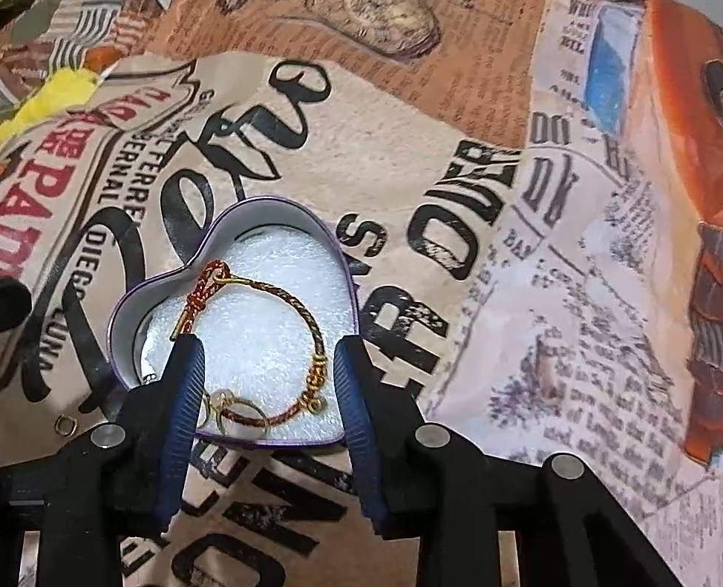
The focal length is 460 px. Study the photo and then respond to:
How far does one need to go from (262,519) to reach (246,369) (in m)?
0.06

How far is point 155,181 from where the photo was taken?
214 mm

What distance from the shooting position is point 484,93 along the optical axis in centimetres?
32.6

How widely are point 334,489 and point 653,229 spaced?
0.885 ft

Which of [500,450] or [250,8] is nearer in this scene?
[500,450]

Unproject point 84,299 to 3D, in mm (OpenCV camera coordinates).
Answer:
(-135, 6, 197)

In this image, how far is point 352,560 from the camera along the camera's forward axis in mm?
141

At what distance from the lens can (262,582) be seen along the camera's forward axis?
0.432ft

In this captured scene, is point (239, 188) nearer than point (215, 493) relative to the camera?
No

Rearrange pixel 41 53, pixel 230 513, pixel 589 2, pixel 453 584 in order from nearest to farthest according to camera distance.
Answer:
pixel 453 584, pixel 230 513, pixel 589 2, pixel 41 53

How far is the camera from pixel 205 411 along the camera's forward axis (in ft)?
0.54

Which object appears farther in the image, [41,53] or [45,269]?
[41,53]

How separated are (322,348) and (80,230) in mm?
147

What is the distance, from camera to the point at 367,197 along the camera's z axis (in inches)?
9.08

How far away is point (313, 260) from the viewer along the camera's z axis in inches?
7.36

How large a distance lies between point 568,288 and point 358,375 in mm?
174

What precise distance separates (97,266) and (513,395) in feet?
0.69

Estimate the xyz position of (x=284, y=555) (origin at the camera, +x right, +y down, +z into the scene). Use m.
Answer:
(-0.022, 0.093, 0.142)

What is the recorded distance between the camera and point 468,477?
0.08 m

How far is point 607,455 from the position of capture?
0.573 ft

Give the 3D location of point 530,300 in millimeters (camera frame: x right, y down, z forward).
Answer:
(88, 6, 226)

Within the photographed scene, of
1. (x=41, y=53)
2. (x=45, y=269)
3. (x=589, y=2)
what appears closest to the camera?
(x=45, y=269)

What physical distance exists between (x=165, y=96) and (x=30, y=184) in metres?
0.14
